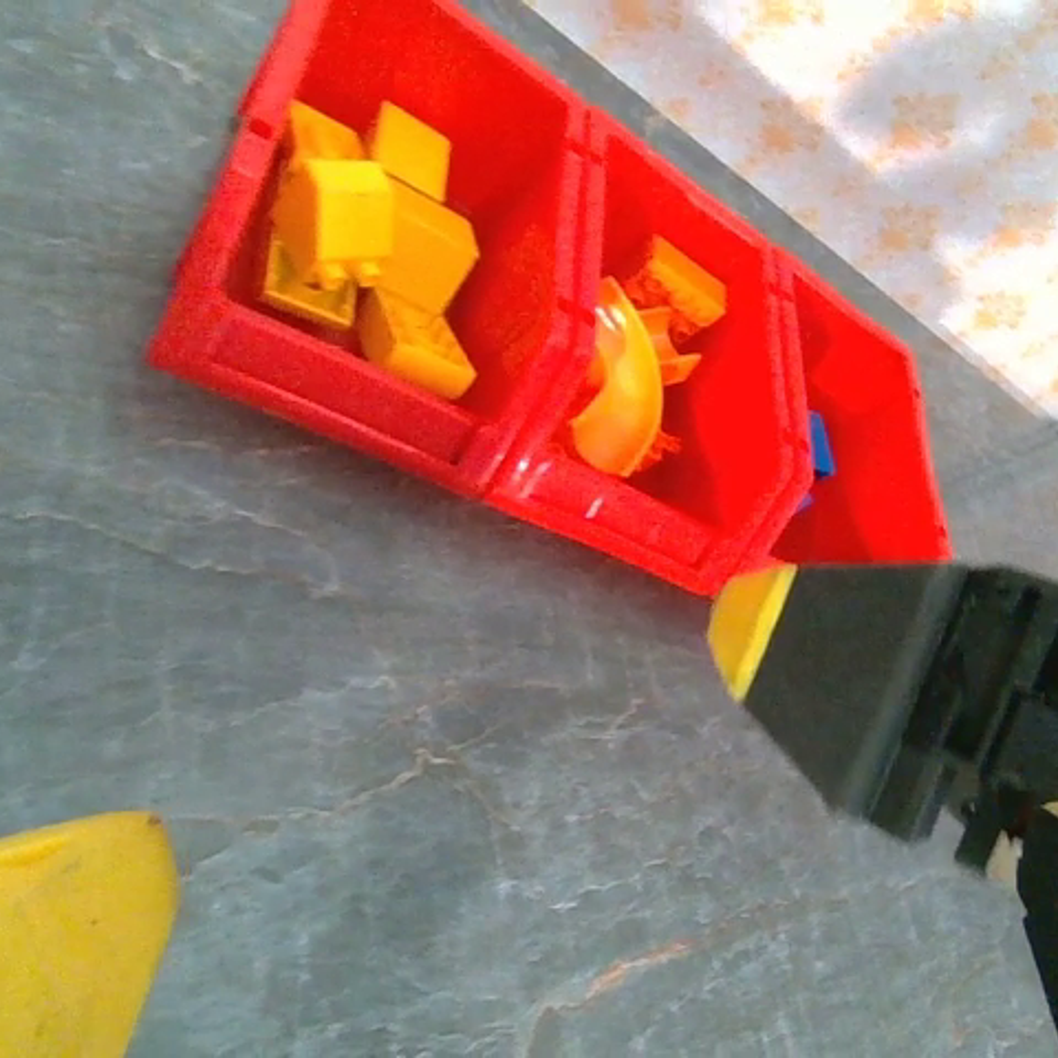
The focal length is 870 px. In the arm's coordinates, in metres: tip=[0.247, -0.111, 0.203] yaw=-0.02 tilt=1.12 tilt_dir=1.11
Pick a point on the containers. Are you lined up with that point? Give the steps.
Containers: at (329, 375)
Going straight down, the gripper lands at: (112, 937)
Error right in the image ≈ 0.017 m
Error up in the image ≈ 0.166 m
Image right, in the arm's axes = (cos(yaw), sin(yaw)) = (cos(-0.02), sin(-0.02)) = (1.000, -0.020)
Image up, in the arm's axes = (-sin(yaw), cos(yaw)) = (0.020, 1.000)
Move = error right · image right + error up · image up = 0.017 · (1.000, -0.020) + 0.166 · (0.020, 1.000) = (0.020, 0.166) m
Goal = tip + move = (0.247, -0.111) + (0.020, 0.166) = (0.267, 0.055) m
Length of the move = √(0.020² + 0.166²) = 0.167 m
Lined up (within 0.02 m)? 0.167 ≥ 0.02, so no
